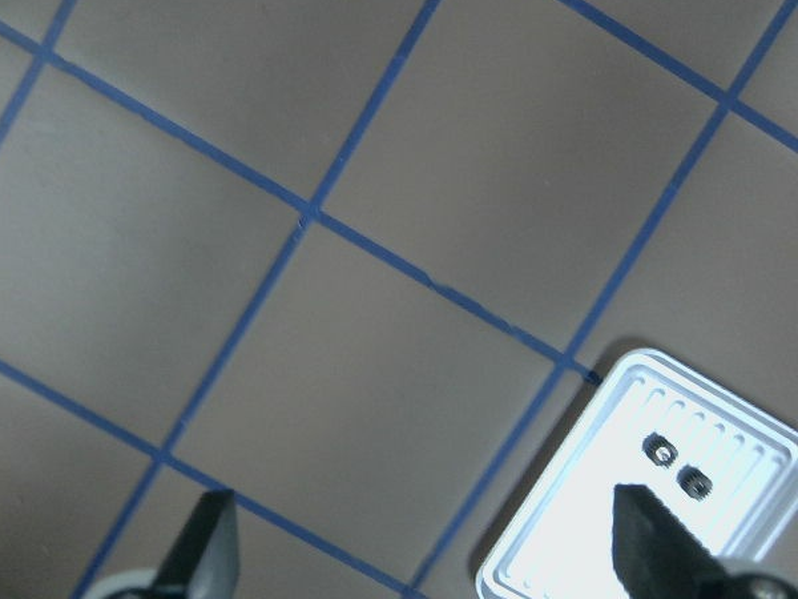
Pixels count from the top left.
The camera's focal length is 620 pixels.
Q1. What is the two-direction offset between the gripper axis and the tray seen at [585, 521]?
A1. 0.162m to the right / 0.181m down

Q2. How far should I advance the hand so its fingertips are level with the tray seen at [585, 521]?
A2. About 0.336m

